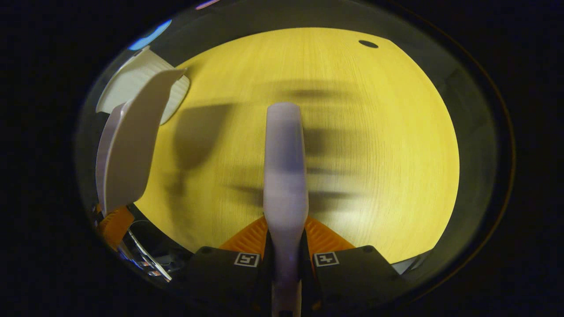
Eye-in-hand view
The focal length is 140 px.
Q: Compare the spot at (x=289, y=75) with the spot at (x=393, y=184): which one is closer to the camera?
A: the spot at (x=393, y=184)
Q: 340 mm: is the spot at (x=365, y=131) farther than that from the camera? Reply YES or NO.
A: NO
Q: How far does the spot at (x=354, y=151) lie from the point of view of this shot? Answer in millimeters.
A: 148 mm
Q: How far is the spot at (x=399, y=169) from me, looking through this camera? Answer in millimeters.
A: 134 mm
Q: Range to the spot at (x=343, y=172)? Answer in millimeters.
A: 149 mm
Q: Distance between the spot at (x=399, y=169) and the spot at (x=354, y=151) please
Answer in millimeters.
A: 71 mm
Q: How long would a straight line from the spot at (x=365, y=131) to the spot at (x=289, y=75) be? Answer in millimeters.
A: 141 mm
Q: How far is the spot at (x=393, y=184) from the spot at (x=343, y=172)? Answer in millimeters.
A: 75 mm
